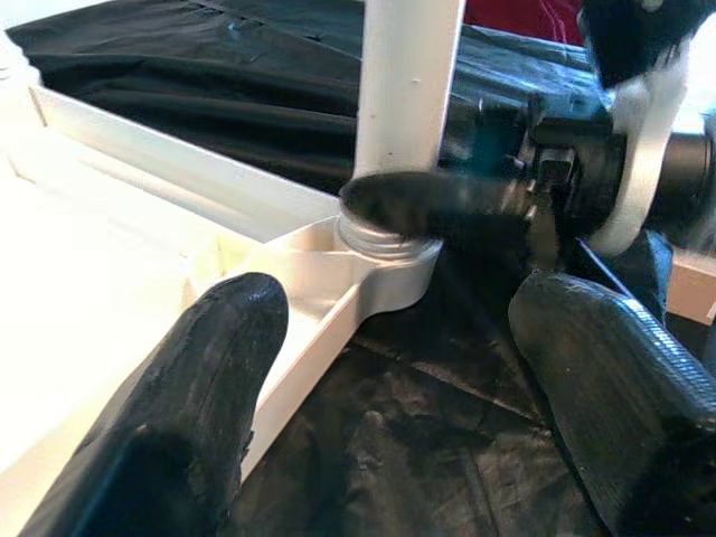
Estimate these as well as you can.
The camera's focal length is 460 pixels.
Q: From the camera's point of view, is pixel (139, 192) or pixel (363, 396) farther away?
A: Pixel (139, 192)
Q: From the camera's point of view, is pixel (333, 479) or pixel (439, 275) farther away?
A: Pixel (439, 275)
Q: From the camera's point of view, is pixel (94, 269) or pixel (207, 333) farther away?
A: Pixel (94, 269)
Q: I'd like the distance from the camera to pixel (655, 157). Roughly is fine. Don't use digits.
A: Fifteen centimetres
Q: I'd like to know the distance between pixel (655, 157) and pixel (94, 269). Roughly is fine. Don't use digits.
A: Twenty-four centimetres
